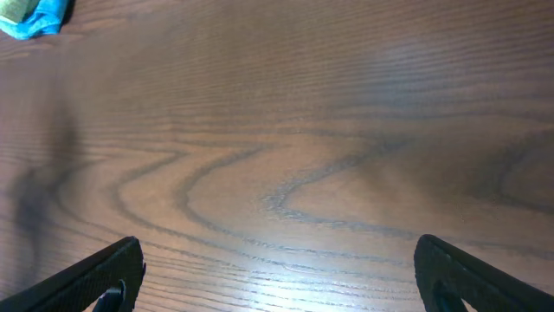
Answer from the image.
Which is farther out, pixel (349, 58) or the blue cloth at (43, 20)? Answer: blue cloth at (43, 20)
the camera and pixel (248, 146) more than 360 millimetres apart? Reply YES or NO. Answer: NO
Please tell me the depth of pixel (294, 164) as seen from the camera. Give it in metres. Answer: 0.221
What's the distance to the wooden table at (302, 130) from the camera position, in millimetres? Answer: 224
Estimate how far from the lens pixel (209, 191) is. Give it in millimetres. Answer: 249
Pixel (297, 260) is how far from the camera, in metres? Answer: 0.206
